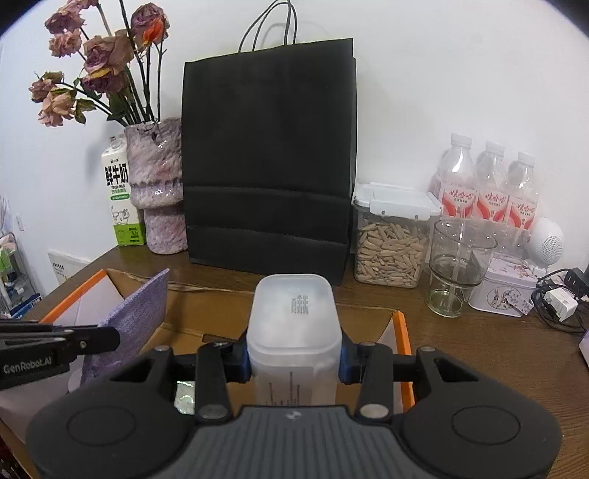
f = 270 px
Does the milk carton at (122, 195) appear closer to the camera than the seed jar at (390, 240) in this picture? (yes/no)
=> No
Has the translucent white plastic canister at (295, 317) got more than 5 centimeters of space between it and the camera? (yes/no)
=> Yes
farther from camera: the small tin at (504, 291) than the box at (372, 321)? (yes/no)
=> Yes
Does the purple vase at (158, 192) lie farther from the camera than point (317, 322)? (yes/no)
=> Yes
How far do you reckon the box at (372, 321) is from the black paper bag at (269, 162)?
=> 23.6 centimeters
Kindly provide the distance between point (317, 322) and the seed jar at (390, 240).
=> 26.8 centimeters
